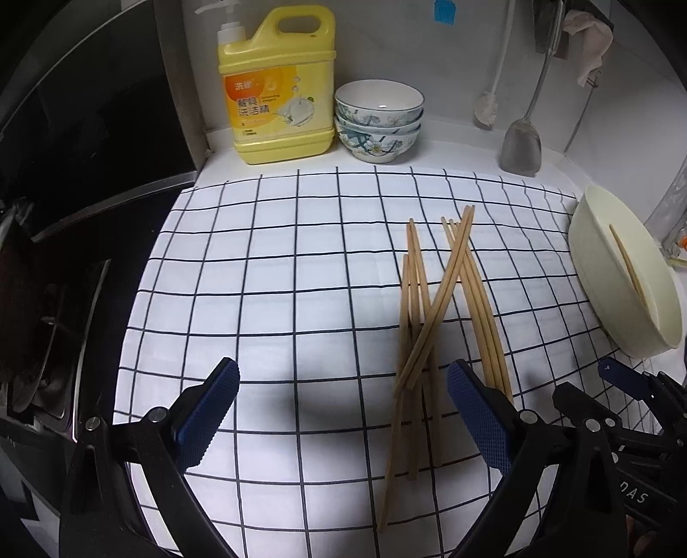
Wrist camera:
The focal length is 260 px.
Pixel (494, 451) closer than 0.2m to the lens? (yes/no)
yes
Which object lies further away from the lens, pixel (238, 247) or pixel (531, 395)?
pixel (238, 247)
Roughly how much farther back than pixel (194, 420) is pixel (358, 444), in meters? Round it.
0.10
How far back from the lens is pixel (189, 255), in meters? Round it.
0.24
